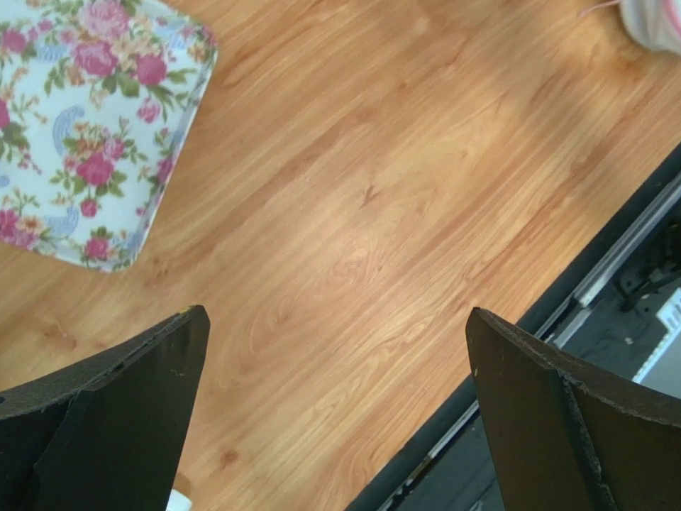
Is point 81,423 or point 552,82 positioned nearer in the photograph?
point 81,423

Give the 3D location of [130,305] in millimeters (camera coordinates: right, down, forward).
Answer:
(-169, 40, 369)

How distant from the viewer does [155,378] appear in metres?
0.106

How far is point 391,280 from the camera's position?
43.8cm

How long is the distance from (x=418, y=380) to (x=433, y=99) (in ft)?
0.901

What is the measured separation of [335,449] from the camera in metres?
0.421

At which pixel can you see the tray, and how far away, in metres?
[28, 118], 0.344 metres

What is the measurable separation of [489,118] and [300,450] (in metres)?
0.371

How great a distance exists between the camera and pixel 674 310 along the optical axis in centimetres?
54.1

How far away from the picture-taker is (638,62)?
532mm

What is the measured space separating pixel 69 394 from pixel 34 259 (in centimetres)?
33.1

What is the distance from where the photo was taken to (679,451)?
0.184 ft

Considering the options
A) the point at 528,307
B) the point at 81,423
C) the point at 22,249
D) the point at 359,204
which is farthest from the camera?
the point at 528,307

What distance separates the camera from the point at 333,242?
0.421m

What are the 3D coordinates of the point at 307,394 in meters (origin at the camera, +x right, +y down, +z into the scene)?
(-0.030, 0.125, 0.413)

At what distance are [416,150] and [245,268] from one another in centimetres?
19.7

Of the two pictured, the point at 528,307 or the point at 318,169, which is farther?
the point at 528,307

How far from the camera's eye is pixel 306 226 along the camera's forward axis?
1.354 feet
